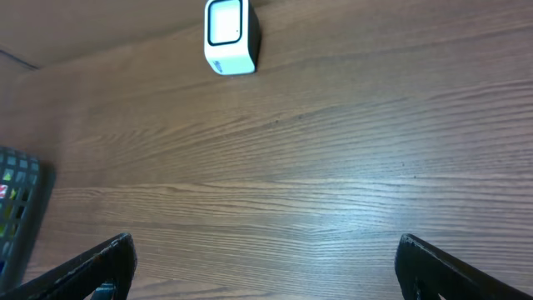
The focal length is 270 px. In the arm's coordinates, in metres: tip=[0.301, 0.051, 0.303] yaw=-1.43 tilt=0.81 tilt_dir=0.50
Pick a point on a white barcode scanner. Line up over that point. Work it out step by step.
White barcode scanner: at (231, 42)
Spot straight below the gripper: (341, 241)
Offset right in the picture ~ -0.157 m
Offset up in the picture ~ 0.332 m
Picture right, in the arm's axes = (cos(yaw), sin(yaw)) = (cos(-1.43), sin(-1.43)) = (0.140, -0.990)
Picture up, in the arm's axes = (-sin(yaw), cos(yaw)) = (0.990, 0.140)
Move = offset right * picture right + offset up * picture up = -0.157 * (0.140, -0.990) + 0.332 * (0.990, 0.140) = (0.307, 0.202) m
Target = tip + move = (0.301, 0.051) + (0.307, 0.202) = (0.608, 0.253) m
Distance to move = sqrt(0.307**2 + 0.202**2) = 0.367 m
Lined up before moving (within 0.02 m)? 0.367 >= 0.02, so no
